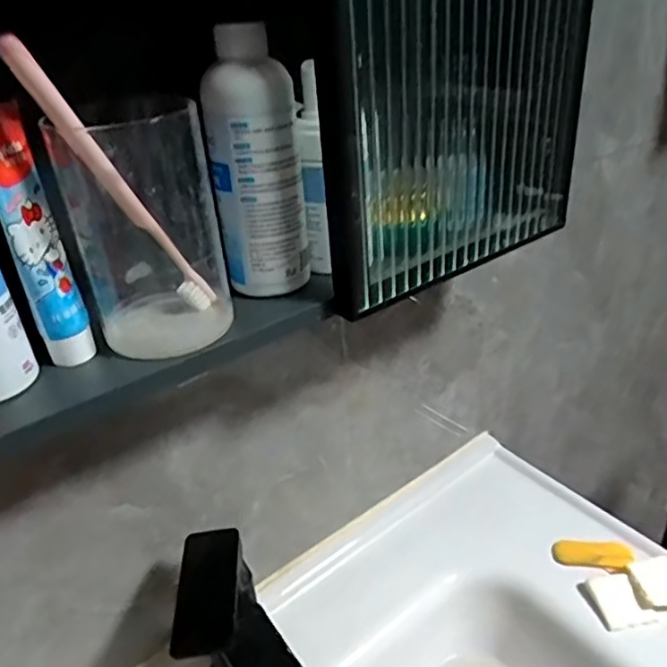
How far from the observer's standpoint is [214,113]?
35.9cm

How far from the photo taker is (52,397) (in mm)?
353

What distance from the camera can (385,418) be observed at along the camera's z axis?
2.094 ft

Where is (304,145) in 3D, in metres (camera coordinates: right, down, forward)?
(-0.019, -0.122, 0.394)

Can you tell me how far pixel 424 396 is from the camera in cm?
66.4

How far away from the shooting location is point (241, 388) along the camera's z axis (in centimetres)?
49.2

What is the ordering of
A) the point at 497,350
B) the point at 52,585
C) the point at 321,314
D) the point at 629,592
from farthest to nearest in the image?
1. the point at 497,350
2. the point at 629,592
3. the point at 52,585
4. the point at 321,314

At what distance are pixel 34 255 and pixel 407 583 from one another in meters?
0.488

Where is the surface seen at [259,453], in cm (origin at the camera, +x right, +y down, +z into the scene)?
(-6.7, 10.8, 54.2)

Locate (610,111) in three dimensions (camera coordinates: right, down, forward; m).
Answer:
(0.358, -0.287, 0.777)

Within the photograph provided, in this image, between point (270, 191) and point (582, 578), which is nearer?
point (270, 191)

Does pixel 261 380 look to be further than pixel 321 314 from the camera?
Yes

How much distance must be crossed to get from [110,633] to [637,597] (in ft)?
1.570

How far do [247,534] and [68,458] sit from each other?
210 mm

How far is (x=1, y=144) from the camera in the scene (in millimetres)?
301

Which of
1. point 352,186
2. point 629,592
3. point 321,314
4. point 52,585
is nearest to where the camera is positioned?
point 352,186

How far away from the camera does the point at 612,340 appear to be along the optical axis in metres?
0.908

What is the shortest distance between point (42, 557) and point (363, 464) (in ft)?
1.033

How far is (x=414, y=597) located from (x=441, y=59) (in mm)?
506

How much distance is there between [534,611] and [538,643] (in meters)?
0.029

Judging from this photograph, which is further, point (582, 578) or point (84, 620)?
point (582, 578)

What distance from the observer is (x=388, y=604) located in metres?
0.617

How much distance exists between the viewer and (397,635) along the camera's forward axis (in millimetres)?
609
